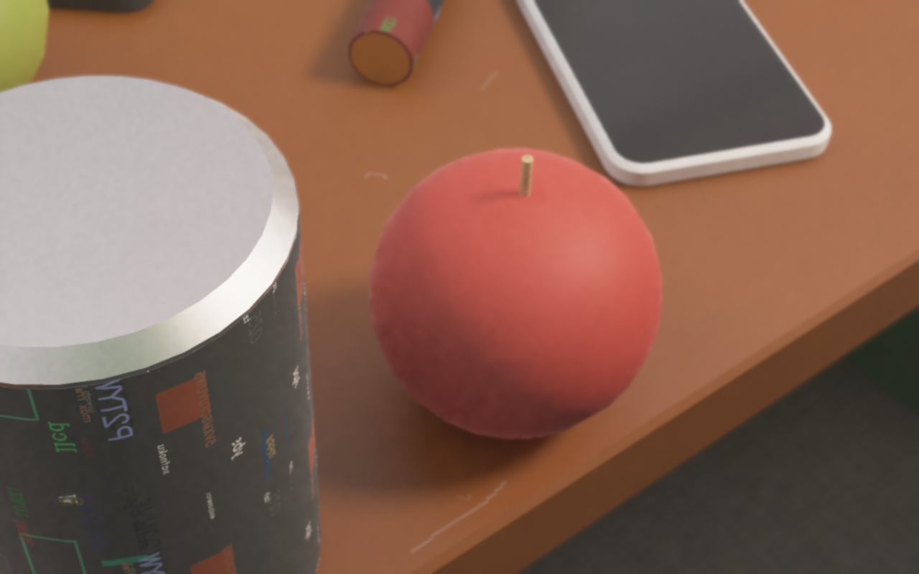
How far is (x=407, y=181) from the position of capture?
0.397 metres

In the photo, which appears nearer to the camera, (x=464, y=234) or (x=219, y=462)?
(x=219, y=462)

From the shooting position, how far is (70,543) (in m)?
0.236

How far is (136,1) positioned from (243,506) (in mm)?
247

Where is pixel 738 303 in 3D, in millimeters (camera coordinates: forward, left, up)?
(367, -75, -5)

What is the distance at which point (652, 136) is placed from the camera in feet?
1.317

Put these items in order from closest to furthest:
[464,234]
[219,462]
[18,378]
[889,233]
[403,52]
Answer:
[18,378] < [219,462] < [464,234] < [889,233] < [403,52]

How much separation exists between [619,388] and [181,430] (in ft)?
0.391

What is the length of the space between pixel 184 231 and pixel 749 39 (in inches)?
10.38

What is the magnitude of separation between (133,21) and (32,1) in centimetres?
6.7

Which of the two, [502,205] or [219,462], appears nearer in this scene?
[219,462]

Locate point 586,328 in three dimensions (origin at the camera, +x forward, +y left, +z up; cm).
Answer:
(29.3, -2.7, -0.9)

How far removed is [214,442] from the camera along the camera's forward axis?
230 mm

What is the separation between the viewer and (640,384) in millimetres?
347

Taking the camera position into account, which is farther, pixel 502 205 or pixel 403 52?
pixel 403 52

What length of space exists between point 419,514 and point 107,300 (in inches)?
4.95

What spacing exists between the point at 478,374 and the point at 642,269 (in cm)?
4.4

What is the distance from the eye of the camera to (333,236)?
38.0 centimetres

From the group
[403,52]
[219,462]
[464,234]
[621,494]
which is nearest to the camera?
[219,462]

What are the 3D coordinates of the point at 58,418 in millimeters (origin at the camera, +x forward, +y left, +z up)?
(211, 62, -20)

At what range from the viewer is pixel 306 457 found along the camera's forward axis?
0.269m

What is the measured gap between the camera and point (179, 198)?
0.748 feet

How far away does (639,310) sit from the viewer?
302 millimetres
